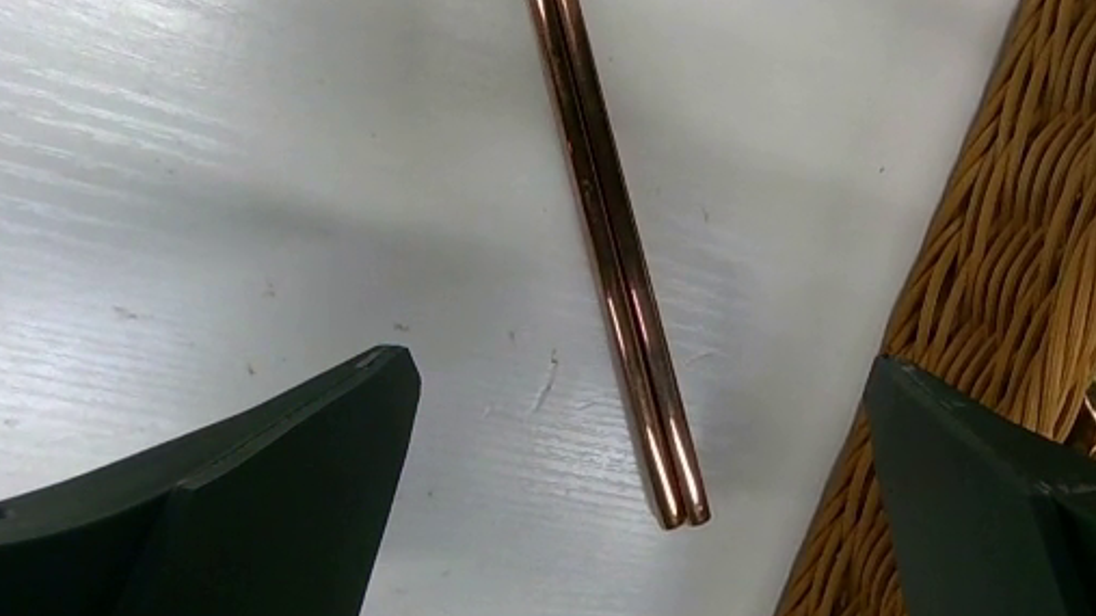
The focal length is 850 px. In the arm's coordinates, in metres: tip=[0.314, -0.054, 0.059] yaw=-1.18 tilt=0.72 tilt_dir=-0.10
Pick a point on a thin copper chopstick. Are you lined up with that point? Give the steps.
Thin copper chopstick: at (617, 251)
Going straight down, the gripper lands at: (559, 295)
Error right in the image ≈ 0.014 m
Error up in the image ≈ 0.010 m
Image right, in the arm's axes = (cos(yaw), sin(yaw)) = (cos(-1.18), sin(-1.18)) = (0.381, -0.925)
Image up, in the arm's axes = (-sin(yaw), cos(yaw)) = (0.925, 0.381)
Move = error right · image right + error up · image up = 0.014 · (0.381, -0.925) + 0.010 · (0.925, 0.381) = (0.015, -0.009) m
Target = tip + move = (0.314, -0.054) + (0.015, -0.009) = (0.329, -0.063) m
Length of the move = √(0.015² + (-0.009)²) = 0.017 m
Lined up (within 0.02 m)? 0.017 < 0.02, so yes
